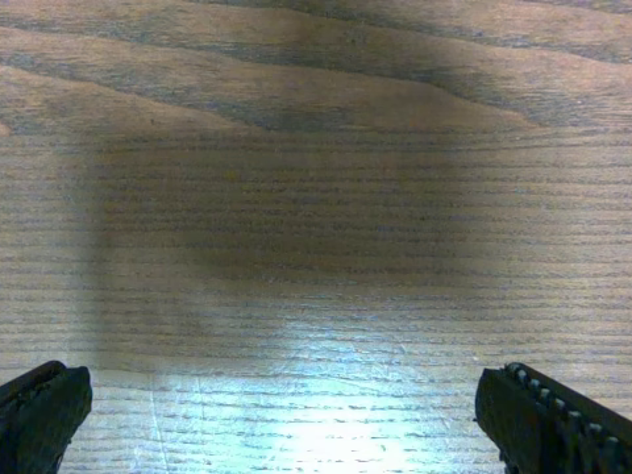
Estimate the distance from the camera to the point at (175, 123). roughly 5.1 in
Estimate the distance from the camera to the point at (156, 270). roughly 5.2 in
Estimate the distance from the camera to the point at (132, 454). roughly 5.3 in
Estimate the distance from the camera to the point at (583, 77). roughly 5.5 in
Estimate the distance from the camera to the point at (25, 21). roughly 5.0 in
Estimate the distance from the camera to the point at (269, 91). roughly 5.2 in
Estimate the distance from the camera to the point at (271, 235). roughly 5.3 in
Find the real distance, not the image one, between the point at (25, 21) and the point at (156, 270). roughly 3.4 in
